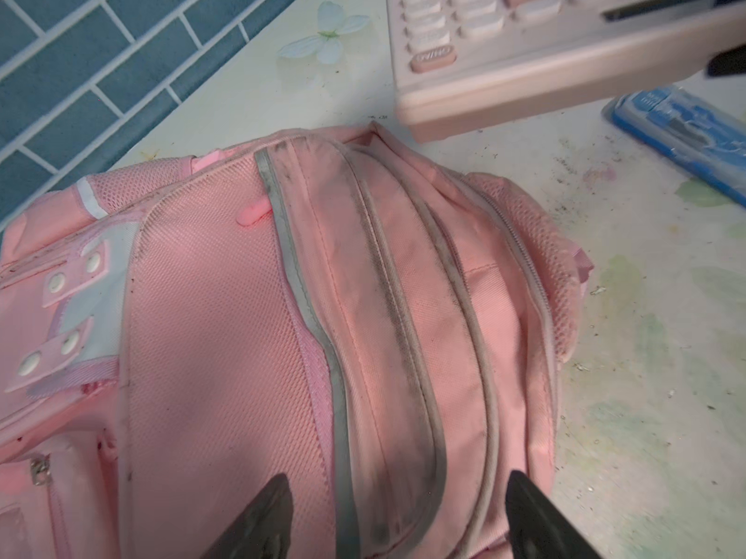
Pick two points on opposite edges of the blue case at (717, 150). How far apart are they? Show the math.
Real span ≈ 5.5 cm
Edges: (701, 179), (735, 118)
Span in the image = √((735 − 701)² + (179 − 118)²) = 70 px
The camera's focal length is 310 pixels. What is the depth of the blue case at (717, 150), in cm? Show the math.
Depth = focal length × real span / span in the image = 310 × 5.5 / 70 = 24.4 cm
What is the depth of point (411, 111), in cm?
11.7
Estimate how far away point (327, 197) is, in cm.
17.1
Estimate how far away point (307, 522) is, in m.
0.122
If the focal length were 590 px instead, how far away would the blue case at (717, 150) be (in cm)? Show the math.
Depth = focal length × real span / span in the image = 590 × 5.5 / 70 = 46.4 cm
